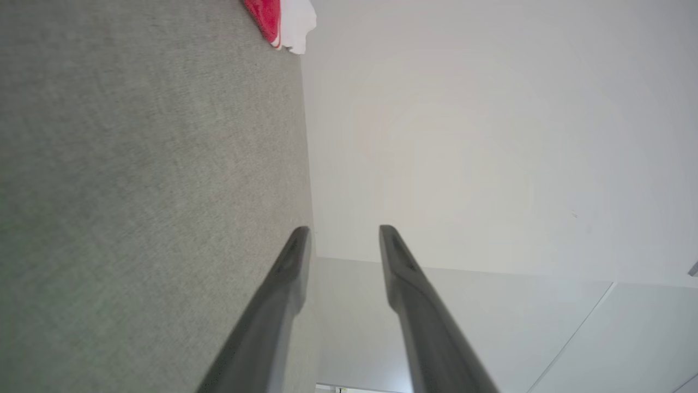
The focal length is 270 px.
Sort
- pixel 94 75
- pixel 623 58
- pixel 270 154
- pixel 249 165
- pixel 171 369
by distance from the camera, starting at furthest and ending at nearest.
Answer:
pixel 623 58, pixel 270 154, pixel 249 165, pixel 171 369, pixel 94 75

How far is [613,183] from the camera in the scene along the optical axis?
0.57 meters

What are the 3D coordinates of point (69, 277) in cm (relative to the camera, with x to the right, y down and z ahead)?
(-11.5, 2.8, 10.4)

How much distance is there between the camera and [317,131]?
62.8cm

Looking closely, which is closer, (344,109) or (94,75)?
(94,75)

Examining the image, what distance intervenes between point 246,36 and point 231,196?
141mm

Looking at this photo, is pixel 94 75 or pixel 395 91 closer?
pixel 94 75

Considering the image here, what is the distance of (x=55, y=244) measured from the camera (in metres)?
0.10

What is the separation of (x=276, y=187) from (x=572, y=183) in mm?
655

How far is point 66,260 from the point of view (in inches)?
4.01

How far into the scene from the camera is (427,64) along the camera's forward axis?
0.54m

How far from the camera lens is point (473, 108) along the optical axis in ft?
1.84

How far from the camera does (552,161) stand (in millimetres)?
580

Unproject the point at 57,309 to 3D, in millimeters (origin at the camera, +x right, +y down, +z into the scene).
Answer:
(-117, 41, 100)

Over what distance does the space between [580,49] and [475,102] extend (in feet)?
0.67

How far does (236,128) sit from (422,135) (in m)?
0.47

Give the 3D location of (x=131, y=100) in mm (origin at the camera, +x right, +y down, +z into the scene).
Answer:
(-105, -52, 124)

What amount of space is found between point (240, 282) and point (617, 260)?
87.6 centimetres

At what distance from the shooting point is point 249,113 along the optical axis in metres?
0.24

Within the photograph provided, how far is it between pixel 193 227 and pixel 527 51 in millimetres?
639

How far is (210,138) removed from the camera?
184mm

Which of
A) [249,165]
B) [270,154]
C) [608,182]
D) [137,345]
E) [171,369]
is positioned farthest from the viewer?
[608,182]

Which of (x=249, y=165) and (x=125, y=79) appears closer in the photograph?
(x=125, y=79)
